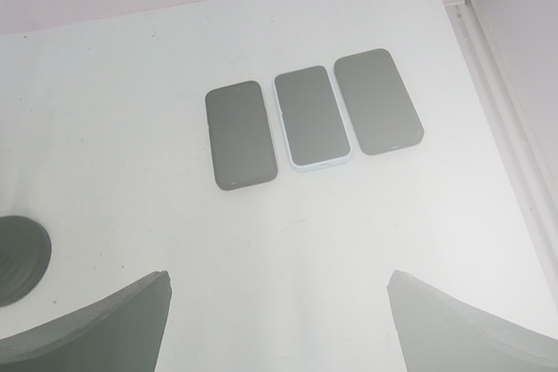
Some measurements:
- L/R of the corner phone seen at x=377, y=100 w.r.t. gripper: right
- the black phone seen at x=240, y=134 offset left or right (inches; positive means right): -2
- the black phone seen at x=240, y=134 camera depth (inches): 18
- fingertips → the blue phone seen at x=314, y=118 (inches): 14
